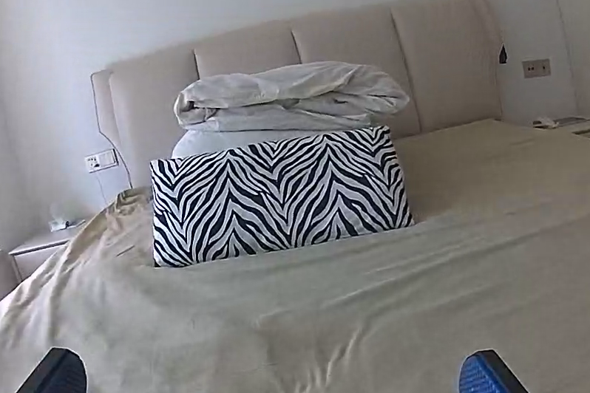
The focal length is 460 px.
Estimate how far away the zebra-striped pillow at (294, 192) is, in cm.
107.5
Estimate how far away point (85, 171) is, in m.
2.27
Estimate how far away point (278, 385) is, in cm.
51.4
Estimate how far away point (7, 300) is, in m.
1.00
